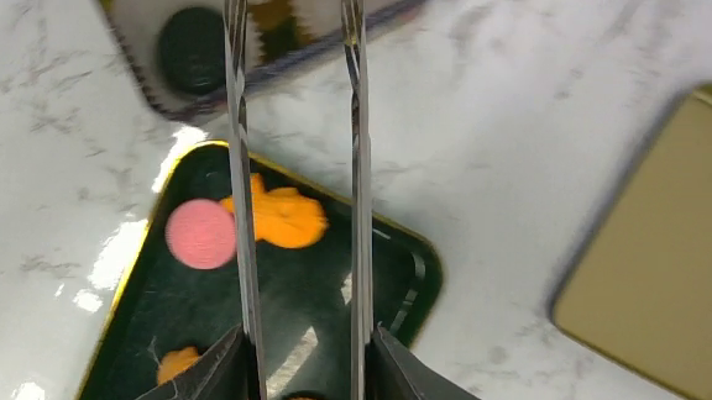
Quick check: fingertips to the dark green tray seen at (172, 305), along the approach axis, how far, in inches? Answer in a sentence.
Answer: The along-axis distance from the fingertips to the dark green tray seen at (172, 305) works out to 4.4 in.
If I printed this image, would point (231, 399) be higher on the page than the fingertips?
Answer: No.
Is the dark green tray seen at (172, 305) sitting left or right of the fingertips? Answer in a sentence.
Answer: Relative to the gripper, the dark green tray seen at (172, 305) is on the left.
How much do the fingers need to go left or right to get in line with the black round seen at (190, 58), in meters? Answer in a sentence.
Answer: Measured sideways from the fingers, the position of the black round seen at (190, 58) is 0.067 m left.
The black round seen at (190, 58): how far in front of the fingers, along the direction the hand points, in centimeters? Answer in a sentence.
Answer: Ignoring sideways offset, the black round seen at (190, 58) is ahead of the fingertips along the gripper's axis by 19.1 cm.
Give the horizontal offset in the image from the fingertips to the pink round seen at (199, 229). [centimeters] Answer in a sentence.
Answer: The off-center distance of the pink round seen at (199, 229) from the gripper centerline is 6.9 cm left.
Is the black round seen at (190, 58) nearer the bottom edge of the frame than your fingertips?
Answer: No.
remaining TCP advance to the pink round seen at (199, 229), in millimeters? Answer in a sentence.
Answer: The approach depth from the fingertips to the pink round seen at (199, 229) is about 137 mm.
